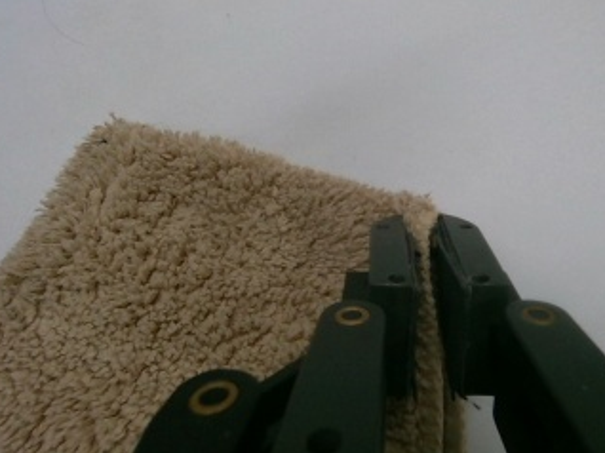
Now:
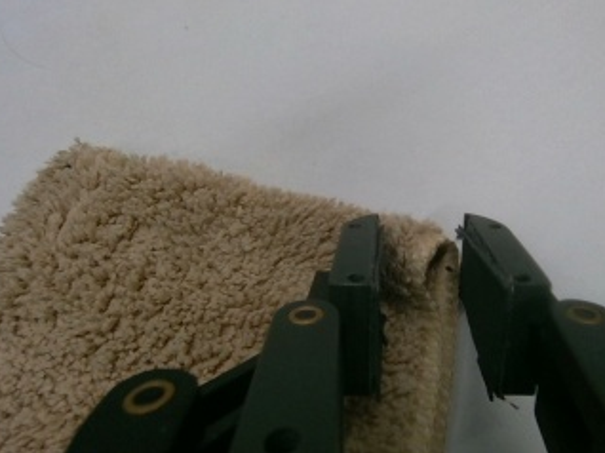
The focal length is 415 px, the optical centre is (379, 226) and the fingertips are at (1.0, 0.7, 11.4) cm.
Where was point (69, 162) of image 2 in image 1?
[105, 137]
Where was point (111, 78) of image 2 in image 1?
[150, 59]
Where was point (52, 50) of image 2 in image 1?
[93, 28]
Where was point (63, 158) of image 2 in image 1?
[99, 134]
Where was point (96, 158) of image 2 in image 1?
[130, 134]
